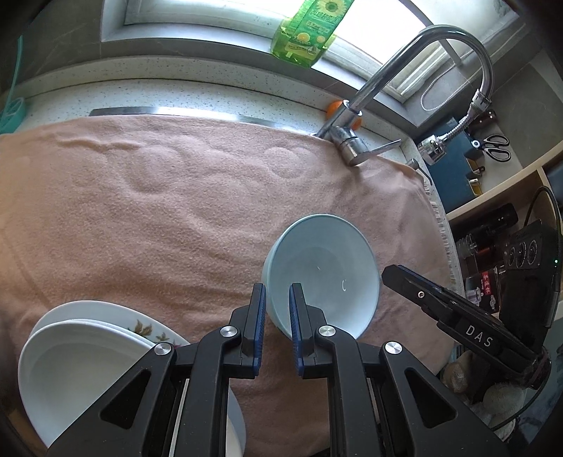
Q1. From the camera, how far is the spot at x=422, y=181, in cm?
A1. 43.2 centimeters

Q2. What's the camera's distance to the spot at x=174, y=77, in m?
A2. 0.286 meters

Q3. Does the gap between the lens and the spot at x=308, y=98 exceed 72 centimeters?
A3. No

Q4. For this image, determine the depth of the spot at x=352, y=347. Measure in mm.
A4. 67 millimeters

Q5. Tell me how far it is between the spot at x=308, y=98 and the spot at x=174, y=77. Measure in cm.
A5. 27.1 centimeters

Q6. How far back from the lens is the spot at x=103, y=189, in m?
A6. 0.158 meters

